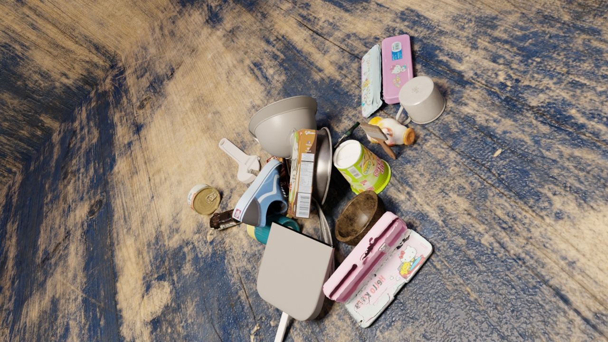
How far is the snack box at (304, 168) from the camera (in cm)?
95.2
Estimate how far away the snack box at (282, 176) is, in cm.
114.3
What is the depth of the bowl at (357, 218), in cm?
88.4
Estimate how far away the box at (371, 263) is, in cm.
80.7
